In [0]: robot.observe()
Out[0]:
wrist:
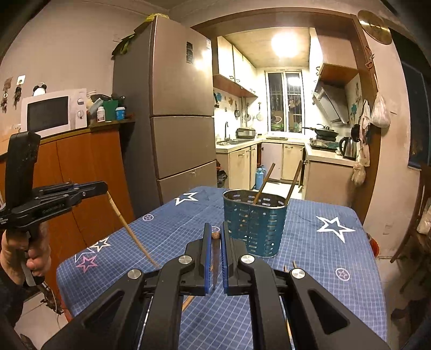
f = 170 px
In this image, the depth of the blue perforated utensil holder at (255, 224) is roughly thirty-five centimetres.
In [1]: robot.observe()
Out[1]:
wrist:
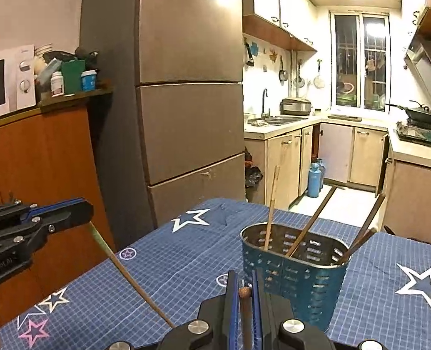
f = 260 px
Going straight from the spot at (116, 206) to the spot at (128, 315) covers eighty-one centimetres.
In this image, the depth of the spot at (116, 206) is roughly one hundred twelve centimetres.
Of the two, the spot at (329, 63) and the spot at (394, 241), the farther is the spot at (329, 63).
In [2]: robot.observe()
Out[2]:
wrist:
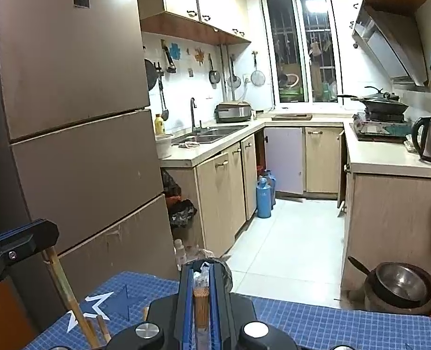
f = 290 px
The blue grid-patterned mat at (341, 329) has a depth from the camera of forty-four centimetres.
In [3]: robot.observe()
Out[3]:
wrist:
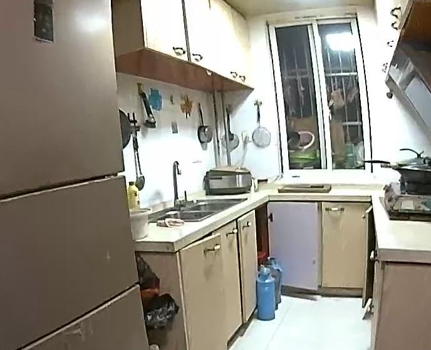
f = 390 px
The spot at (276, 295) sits two hundred fifty-seven centimetres from the camera.
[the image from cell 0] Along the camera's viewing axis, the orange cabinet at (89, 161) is seventy-two centimetres out.
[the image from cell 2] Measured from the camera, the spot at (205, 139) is two hundred eight centimetres away.
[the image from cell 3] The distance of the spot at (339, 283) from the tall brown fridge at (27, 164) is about two hundred fifty-two centimetres.
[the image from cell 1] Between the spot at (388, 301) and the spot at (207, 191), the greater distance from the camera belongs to the spot at (207, 191).
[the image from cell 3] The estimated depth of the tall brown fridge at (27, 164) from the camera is eighty-two centimetres.
